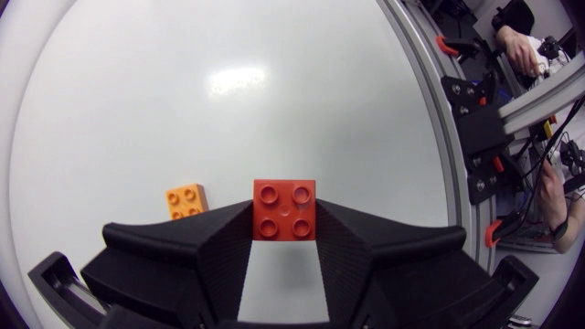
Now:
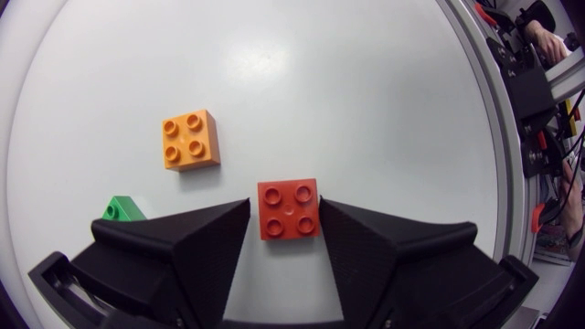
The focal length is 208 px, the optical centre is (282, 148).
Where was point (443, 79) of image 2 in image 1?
[392, 127]
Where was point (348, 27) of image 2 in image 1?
[304, 93]
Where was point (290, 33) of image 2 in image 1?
[255, 106]
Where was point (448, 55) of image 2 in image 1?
[400, 100]
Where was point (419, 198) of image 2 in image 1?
hidden
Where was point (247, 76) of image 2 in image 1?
[223, 149]
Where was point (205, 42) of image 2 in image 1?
[187, 116]
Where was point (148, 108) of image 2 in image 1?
[149, 173]
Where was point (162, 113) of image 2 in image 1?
[161, 179]
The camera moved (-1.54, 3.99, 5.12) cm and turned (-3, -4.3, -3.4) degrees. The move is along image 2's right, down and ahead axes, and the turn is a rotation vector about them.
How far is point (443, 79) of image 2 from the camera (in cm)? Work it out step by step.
Same point in image 1: (392, 127)
Lens distortion: too large to triangulate
Depth ≈ 14.7 cm
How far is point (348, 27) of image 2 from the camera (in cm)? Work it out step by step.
Same point in image 1: (304, 93)
Lens distortion: too large to triangulate
Depth ≈ 15.4 cm
